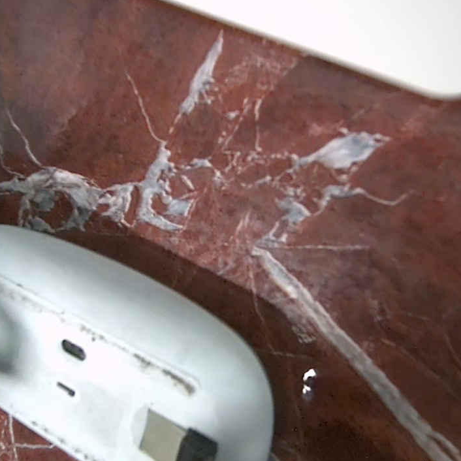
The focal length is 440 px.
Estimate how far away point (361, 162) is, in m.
0.106
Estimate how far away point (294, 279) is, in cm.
11.6
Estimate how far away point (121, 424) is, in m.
0.114
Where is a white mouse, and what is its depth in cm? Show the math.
Location: (106, 350)
Opposite edges: (55, 444), (158, 283)
Apparent span = sqrt((158 - 55)**2 + (444 - 283)**2) = 191 px
True span ~ 5.3 cm
Depth = focal length * true span / apparent span = 440 * 5.3 / 191 = 12.2 cm
